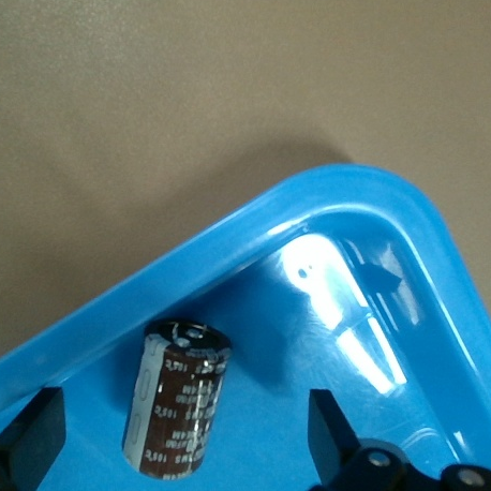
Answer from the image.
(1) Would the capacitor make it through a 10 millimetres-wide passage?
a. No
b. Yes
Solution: a.
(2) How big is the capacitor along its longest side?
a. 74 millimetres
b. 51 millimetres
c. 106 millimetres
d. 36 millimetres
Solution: b.
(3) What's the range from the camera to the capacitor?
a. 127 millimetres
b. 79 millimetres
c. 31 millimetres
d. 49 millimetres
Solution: a.
